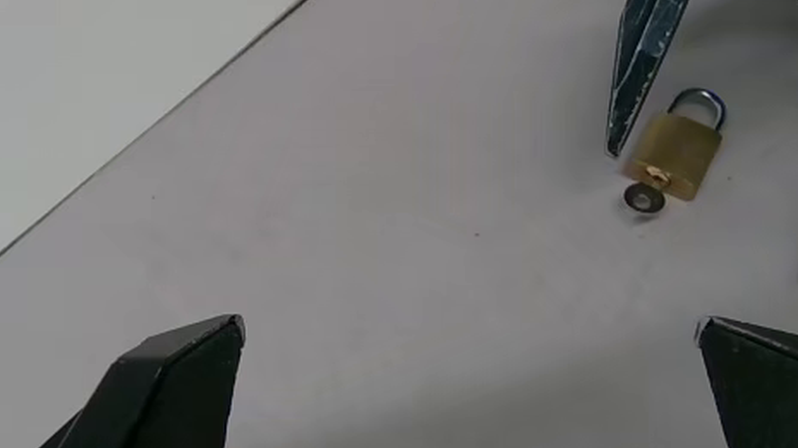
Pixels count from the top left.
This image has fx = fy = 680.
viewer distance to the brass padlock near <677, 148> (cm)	20.7
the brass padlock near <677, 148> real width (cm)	2.2
